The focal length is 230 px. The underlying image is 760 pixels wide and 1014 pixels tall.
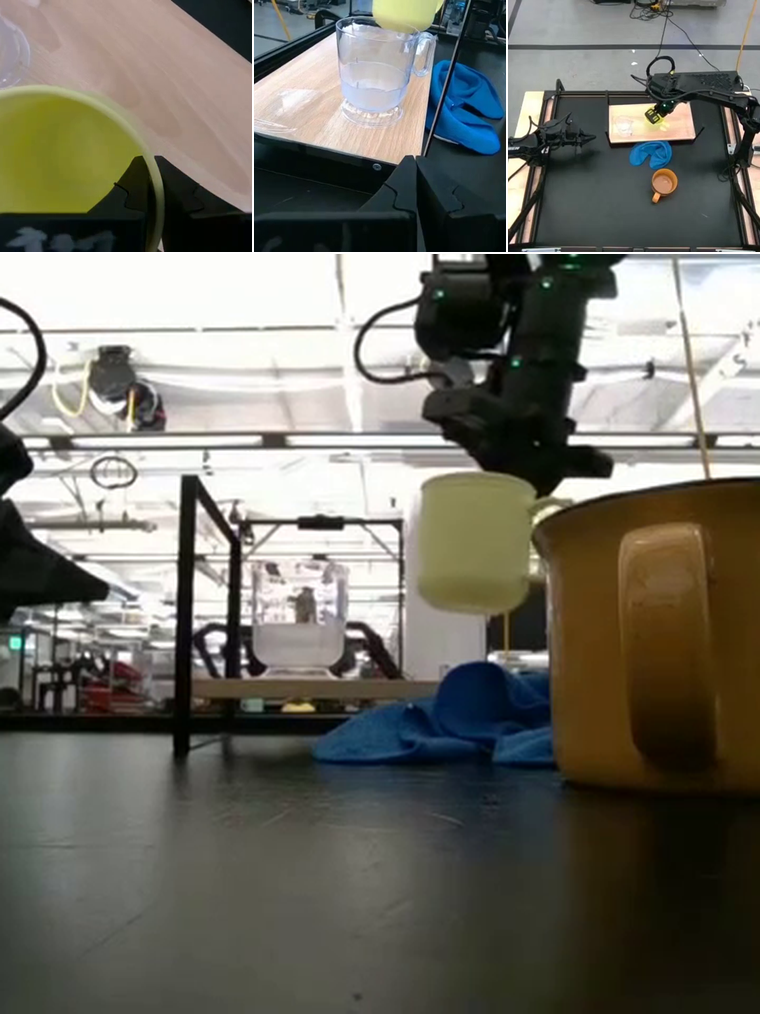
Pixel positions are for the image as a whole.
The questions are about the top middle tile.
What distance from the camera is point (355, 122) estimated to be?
0.221 m

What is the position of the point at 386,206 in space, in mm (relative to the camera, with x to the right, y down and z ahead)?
(2, 21, 60)

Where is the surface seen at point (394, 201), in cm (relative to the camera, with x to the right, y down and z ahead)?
(0.4, 2.1, 6.3)

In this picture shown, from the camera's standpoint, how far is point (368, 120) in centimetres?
21.9

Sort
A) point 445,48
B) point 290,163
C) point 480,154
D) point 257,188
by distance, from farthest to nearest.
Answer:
1. point 445,48
2. point 480,154
3. point 290,163
4. point 257,188

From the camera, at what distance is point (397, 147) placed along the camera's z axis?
7.74 inches

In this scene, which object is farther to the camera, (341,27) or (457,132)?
(457,132)

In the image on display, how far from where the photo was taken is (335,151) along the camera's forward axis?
0.189 metres

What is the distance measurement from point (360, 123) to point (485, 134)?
0.167 metres

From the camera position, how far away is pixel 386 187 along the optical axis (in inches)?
2.83

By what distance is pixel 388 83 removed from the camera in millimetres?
196

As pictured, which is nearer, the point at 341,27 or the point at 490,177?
the point at 341,27

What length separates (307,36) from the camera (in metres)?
0.496

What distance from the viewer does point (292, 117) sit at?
0.723 feet

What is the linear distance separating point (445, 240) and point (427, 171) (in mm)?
27

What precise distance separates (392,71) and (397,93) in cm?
2.6

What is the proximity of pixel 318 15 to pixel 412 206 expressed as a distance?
0.677m
